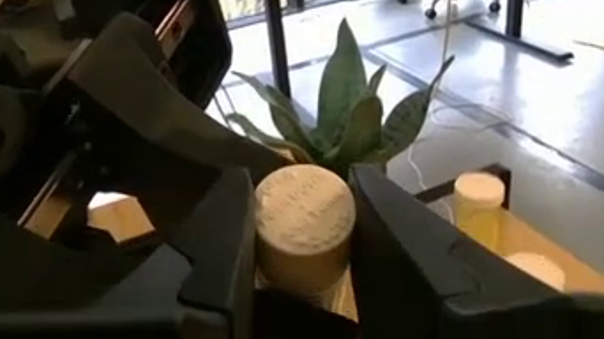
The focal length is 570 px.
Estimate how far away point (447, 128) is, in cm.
250.8
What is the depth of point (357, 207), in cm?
9.4
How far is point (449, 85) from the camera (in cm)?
287.0
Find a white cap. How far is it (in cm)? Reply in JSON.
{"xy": [306, 202], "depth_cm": 10.0}
